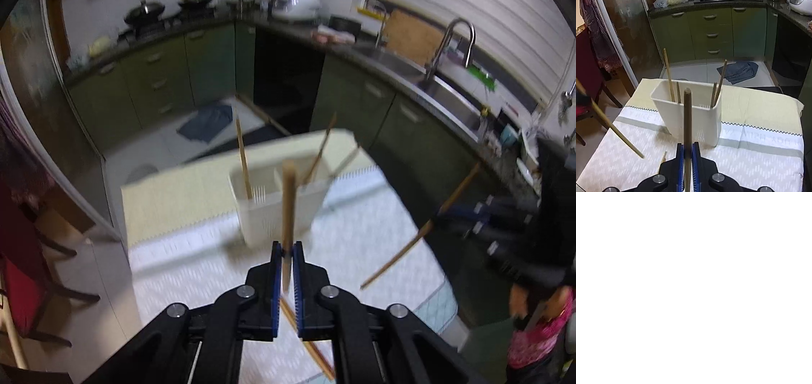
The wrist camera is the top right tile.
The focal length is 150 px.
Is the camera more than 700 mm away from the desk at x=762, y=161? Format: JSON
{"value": false}
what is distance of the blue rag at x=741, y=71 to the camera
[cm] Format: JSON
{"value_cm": 175.0}
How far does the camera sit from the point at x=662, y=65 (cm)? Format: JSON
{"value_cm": 195.5}
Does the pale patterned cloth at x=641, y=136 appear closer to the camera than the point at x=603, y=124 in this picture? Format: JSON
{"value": true}
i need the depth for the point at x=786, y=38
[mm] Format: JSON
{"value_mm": 1066}
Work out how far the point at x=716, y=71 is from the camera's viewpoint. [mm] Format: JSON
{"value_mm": 1825}
